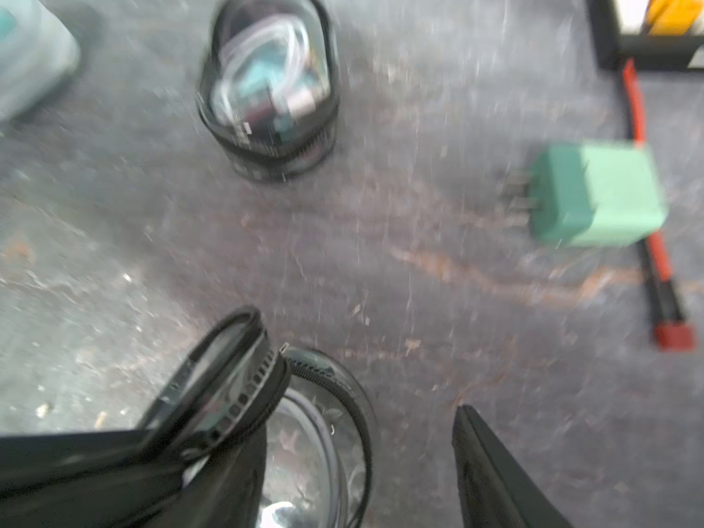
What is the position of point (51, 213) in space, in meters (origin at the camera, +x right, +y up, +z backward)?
(-0.183, 0.029, -0.190)

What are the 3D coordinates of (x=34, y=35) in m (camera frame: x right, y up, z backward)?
(-0.205, 0.137, -0.199)

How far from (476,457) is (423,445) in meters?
0.069

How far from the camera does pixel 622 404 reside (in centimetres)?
13.6

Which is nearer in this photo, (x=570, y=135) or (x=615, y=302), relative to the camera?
(x=615, y=302)

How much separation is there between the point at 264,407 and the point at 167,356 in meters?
0.104

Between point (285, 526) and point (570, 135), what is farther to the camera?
point (570, 135)

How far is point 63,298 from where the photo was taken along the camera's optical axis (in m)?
0.173

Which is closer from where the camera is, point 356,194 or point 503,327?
point 503,327

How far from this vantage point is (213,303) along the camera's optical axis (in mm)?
165

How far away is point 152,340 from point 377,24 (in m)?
0.235

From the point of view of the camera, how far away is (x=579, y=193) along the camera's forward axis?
0.452ft

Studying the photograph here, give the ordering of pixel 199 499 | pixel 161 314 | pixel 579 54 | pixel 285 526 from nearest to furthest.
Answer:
pixel 199 499, pixel 285 526, pixel 161 314, pixel 579 54

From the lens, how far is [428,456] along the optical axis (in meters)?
0.136

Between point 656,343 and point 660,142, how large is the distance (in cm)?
10.7

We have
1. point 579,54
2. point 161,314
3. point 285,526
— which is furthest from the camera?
point 579,54

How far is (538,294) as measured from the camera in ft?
0.500

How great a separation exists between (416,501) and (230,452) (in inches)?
3.73

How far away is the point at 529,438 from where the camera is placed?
0.443ft

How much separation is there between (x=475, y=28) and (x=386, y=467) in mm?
251

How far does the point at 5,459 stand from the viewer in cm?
4.9

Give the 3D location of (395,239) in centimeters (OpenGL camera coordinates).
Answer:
(2.3, 1.3, -16.7)

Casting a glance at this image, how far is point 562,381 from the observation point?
0.140 m
